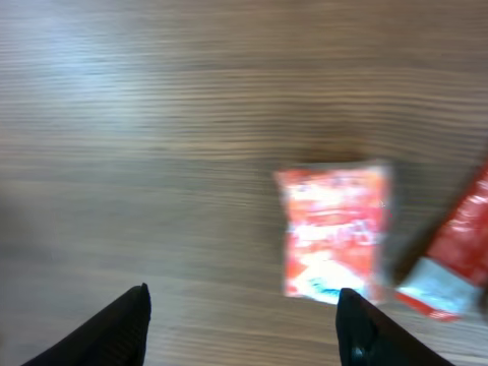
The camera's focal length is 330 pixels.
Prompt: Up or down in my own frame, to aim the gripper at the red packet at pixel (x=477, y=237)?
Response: Move the gripper down.

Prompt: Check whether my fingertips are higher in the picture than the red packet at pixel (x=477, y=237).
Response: No.

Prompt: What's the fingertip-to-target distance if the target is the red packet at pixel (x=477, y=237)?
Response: Around 149 mm, I'd say.

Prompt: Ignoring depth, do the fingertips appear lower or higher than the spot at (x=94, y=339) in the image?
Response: In the image, the fingertips appear higher than the spot at (x=94, y=339).

